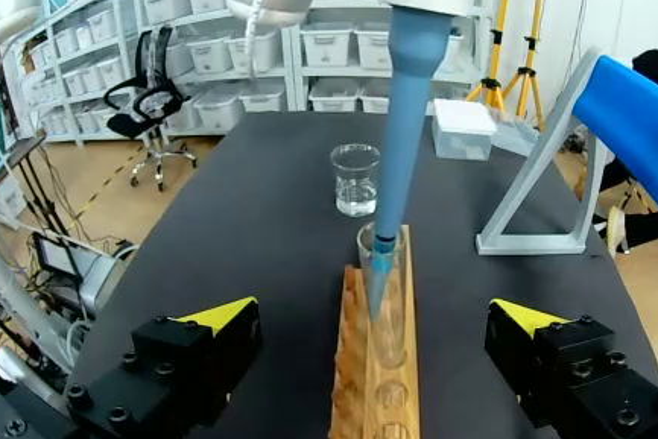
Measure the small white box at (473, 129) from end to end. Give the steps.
True size: about 11.5 cm
Endpoints: (432, 128), (496, 131)
Apparent size = sqrt((496 - 432)^2 + (131 - 128)^2) = 64 px
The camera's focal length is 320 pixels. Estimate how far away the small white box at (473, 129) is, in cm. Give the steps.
Distance from the camera = focal length * true size / apparent size = 320 * 11.5 / 64 = 57.5 cm
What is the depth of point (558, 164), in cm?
200.1
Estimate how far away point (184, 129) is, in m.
2.10
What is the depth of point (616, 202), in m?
1.66
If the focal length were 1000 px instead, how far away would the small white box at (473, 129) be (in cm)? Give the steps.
Distance from the camera = focal length * true size / apparent size = 1000 * 11.5 / 64 = 179.7 cm
